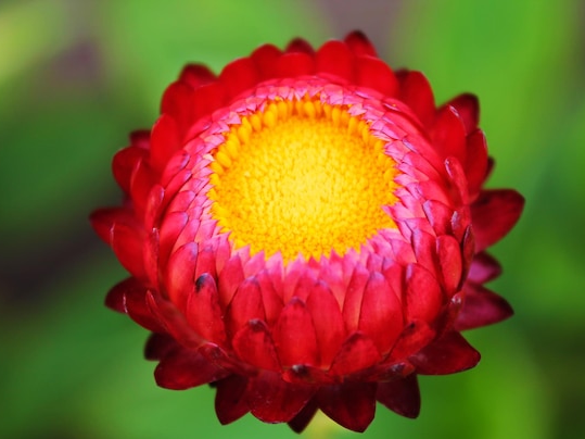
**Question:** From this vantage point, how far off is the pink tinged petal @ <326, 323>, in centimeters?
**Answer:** Estimated at 13.5 cm.

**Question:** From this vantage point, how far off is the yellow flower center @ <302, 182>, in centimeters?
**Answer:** Estimated at 14.8 cm.

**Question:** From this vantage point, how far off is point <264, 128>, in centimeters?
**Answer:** Estimated at 15.4 cm.

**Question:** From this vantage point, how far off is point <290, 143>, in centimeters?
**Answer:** Estimated at 15.3 cm.

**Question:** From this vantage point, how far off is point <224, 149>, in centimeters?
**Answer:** Estimated at 15.0 cm.

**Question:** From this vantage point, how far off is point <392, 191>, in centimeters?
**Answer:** Estimated at 14.4 cm.

